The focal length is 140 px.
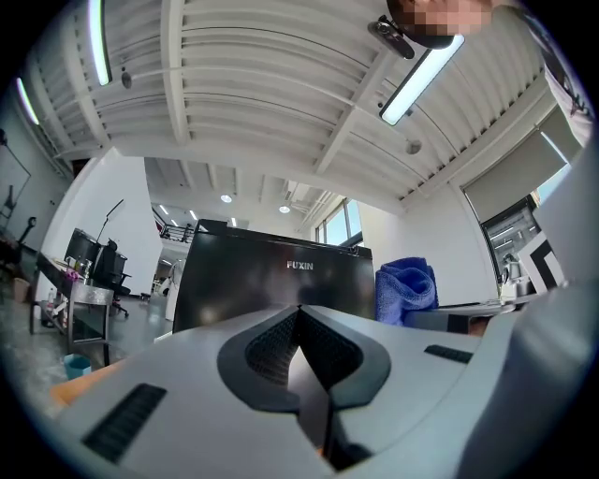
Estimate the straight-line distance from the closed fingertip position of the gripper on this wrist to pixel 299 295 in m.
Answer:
0.140

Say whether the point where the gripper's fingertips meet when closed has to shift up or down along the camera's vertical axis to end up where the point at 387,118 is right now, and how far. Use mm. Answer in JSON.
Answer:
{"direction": "up", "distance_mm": 1192}

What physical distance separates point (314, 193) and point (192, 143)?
15.615ft

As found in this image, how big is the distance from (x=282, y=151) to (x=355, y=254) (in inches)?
77.42

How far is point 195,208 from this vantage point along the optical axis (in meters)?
5.493

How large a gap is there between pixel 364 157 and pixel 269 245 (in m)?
2.164

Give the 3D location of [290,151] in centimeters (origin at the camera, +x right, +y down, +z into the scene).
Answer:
(-10.2, -121.4, 178.7)

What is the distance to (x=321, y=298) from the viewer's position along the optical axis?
0.823 ft

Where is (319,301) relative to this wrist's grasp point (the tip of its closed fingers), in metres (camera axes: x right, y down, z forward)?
(0.032, 0.065, 0.138)

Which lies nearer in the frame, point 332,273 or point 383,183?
point 332,273

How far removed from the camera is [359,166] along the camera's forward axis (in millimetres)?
1915

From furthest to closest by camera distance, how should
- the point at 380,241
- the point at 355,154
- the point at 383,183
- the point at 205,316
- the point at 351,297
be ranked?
the point at 380,241 > the point at 383,183 > the point at 355,154 > the point at 351,297 > the point at 205,316

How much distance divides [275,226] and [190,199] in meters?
4.210

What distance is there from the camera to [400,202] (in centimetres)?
245.2

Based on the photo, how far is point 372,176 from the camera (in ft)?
6.769

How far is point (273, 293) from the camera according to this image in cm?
23.0

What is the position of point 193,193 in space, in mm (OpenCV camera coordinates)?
(-4874, -2099, 5561)

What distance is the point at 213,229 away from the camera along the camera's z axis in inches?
9.49

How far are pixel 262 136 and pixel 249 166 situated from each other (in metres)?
0.429

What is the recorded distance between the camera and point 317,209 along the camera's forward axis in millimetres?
6181

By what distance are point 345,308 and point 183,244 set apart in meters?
7.561

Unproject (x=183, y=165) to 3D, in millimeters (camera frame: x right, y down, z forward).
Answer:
(-4615, -2964, 4437)

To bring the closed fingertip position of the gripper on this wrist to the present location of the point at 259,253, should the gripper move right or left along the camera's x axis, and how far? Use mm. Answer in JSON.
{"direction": "left", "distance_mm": 77}

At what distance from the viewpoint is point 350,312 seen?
0.259 m

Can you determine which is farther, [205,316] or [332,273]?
[332,273]

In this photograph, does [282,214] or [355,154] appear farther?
[282,214]

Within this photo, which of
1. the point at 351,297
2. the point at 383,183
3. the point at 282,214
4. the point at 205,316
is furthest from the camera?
the point at 282,214
